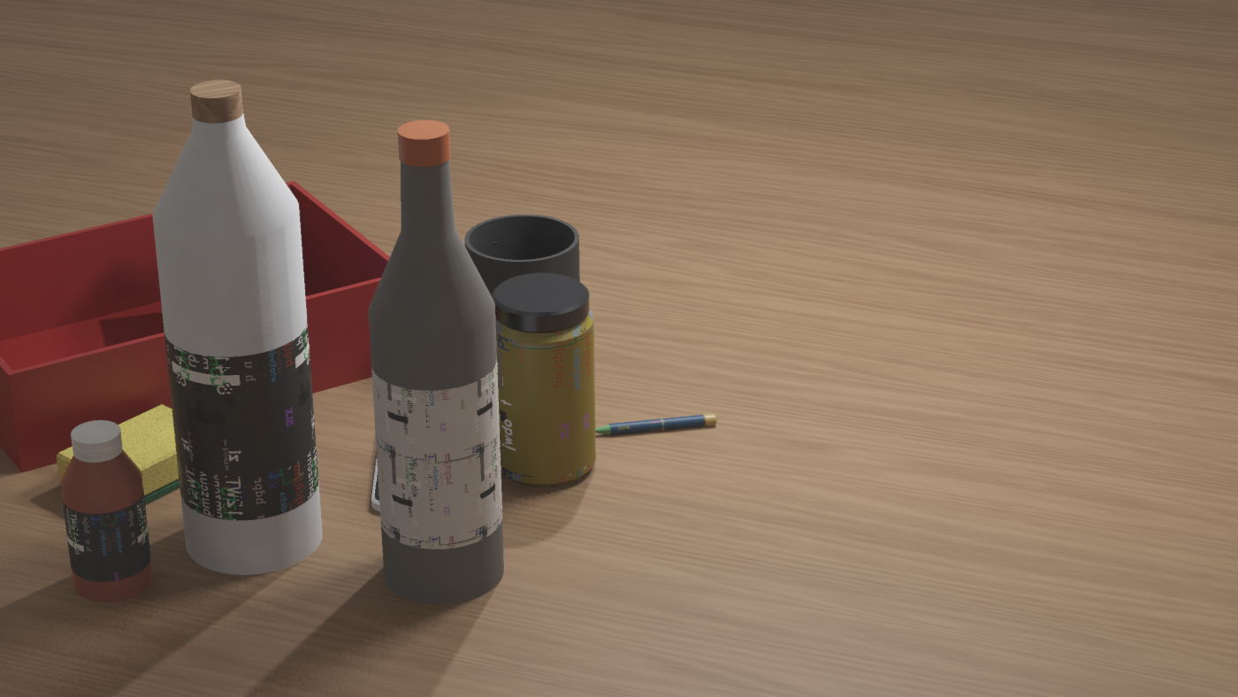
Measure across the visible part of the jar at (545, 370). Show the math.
Physical span ≈ 14.2 cm
Edge pixels: (541, 273), (551, 486)
Span in the image = √((551 - 541)² + (486 - 273)²) = 213 px
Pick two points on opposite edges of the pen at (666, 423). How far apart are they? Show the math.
Physical span ≈ 8.5 cm
Edge pixels: (595, 430), (715, 419)
Span in the image = √((715 - 595)² + (430 - 419)²) = 121 px
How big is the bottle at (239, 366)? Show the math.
Physical span ≈ 31.7 cm
Edge pixels: (213, 81), (258, 573)
Span in the image = √((258 - 213)² + (573 - 81)²) = 494 px
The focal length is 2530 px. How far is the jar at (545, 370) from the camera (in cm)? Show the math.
Distance from the camera = focal length × physical span / span in the image = 2530 × 14.2 / 213 = 168.7 cm
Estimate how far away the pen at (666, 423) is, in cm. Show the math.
Distance from the camera = focal length × physical span / span in the image = 2530 × 8.5 / 121 = 177.7 cm
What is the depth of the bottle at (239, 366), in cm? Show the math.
Distance from the camera = focal length × physical span / span in the image = 2530 × 31.7 / 494 = 162.4 cm
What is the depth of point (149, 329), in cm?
190.6
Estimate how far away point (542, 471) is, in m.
1.683
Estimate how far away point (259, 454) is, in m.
1.563
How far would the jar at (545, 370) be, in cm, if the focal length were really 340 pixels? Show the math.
Distance from the camera = focal length × physical span / span in the image = 340 × 14.2 / 213 = 22.7 cm
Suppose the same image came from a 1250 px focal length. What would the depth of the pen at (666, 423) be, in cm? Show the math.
Distance from the camera = focal length × physical span / span in the image = 1250 × 8.5 / 121 = 87.8 cm
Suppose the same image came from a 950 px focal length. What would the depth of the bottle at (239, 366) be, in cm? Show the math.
Distance from the camera = focal length × physical span / span in the image = 950 × 31.7 / 494 = 61.0 cm
